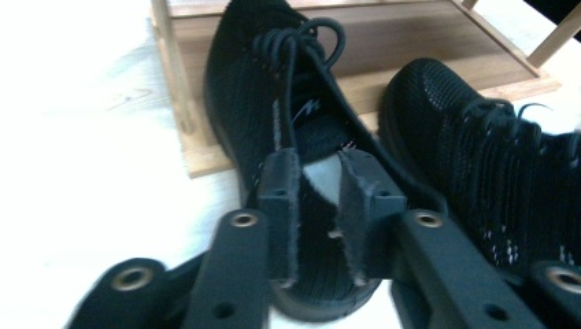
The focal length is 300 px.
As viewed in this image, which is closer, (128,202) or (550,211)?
(550,211)

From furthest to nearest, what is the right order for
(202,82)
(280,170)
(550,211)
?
(202,82) > (550,211) > (280,170)

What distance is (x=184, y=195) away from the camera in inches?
8.93

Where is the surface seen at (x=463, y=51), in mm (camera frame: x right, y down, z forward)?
(232, -152, 395)

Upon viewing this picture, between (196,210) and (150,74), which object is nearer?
(196,210)

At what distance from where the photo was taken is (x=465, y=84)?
256mm

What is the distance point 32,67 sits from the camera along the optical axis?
0.27 metres

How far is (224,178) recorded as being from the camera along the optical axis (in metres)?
0.24

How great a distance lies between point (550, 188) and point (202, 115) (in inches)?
9.84

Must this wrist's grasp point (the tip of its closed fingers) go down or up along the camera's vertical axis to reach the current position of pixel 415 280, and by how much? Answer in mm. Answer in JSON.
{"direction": "down", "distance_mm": 19}

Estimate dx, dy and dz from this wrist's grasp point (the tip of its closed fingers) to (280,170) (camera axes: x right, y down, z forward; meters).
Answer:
(-0.013, -0.006, -0.021)

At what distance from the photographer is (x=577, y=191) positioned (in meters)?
0.15

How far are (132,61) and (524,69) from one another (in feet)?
1.58

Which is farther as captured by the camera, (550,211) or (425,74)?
(425,74)

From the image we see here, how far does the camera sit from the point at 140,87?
280mm

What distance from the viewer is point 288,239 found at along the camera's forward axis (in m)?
0.08

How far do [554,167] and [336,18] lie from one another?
1.025ft

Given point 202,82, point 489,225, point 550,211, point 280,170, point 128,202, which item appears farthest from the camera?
point 202,82

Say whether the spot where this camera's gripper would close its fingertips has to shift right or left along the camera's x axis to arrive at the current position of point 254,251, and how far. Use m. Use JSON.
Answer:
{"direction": "left", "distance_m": 0.017}

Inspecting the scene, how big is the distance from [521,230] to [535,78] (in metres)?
0.32

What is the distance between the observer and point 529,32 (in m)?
0.47

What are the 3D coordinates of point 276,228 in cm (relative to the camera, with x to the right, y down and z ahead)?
(-0.4, 1.7, 7.9)

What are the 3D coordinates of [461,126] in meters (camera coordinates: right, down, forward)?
(0.124, -0.028, 0.215)

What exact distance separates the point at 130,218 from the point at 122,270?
171 millimetres

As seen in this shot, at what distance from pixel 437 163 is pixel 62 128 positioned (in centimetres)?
30.1

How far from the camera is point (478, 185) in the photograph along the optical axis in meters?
0.20

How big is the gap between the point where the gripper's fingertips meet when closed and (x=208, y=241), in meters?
0.13
